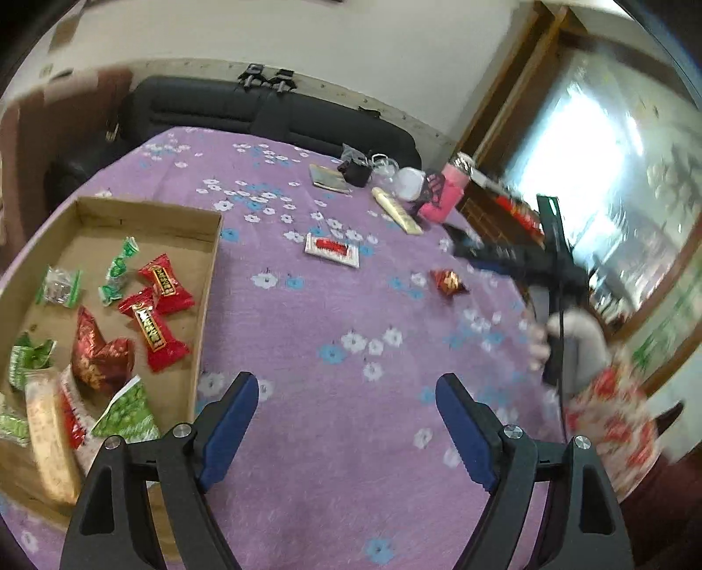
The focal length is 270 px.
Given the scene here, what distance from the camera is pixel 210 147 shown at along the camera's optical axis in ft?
1.51

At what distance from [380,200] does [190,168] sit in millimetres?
383

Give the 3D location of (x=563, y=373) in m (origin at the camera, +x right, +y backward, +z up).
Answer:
(0.223, -0.204, -0.074)

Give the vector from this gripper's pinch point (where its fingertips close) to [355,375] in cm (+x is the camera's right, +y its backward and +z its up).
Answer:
(0.8, -10.3, -3.1)

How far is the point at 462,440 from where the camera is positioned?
81 millimetres

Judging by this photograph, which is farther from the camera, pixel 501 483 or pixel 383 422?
pixel 383 422

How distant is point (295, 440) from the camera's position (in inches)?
6.76

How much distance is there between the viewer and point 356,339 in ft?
0.87

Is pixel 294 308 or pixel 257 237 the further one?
pixel 257 237

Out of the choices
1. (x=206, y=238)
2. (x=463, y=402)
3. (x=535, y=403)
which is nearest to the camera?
(x=463, y=402)

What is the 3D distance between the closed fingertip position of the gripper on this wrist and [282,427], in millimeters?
85

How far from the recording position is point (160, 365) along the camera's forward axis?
15.6 centimetres

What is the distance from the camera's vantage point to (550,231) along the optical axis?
21.2 cm

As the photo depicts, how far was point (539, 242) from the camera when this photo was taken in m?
0.90

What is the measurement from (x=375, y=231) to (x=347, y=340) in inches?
9.75

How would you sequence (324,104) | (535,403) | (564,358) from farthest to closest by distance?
(324,104) → (535,403) → (564,358)

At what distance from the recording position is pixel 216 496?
12.0cm

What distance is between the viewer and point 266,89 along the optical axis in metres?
1.08

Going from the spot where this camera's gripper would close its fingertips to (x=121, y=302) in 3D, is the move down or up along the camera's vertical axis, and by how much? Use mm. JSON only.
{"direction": "up", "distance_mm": 34}

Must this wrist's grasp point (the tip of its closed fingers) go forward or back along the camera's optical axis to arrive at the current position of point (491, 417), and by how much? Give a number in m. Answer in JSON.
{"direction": "back", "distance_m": 0.053}

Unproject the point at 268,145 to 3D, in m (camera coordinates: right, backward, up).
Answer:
(-0.195, -0.567, 0.390)

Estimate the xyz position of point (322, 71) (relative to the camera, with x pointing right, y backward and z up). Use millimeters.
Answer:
(-146, -1170, 1384)

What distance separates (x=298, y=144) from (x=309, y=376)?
140.0 cm

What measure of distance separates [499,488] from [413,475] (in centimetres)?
16.2

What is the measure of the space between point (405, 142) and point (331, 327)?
1.61 meters

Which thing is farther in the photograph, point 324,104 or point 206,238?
point 324,104

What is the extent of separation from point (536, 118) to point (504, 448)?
1.85 m
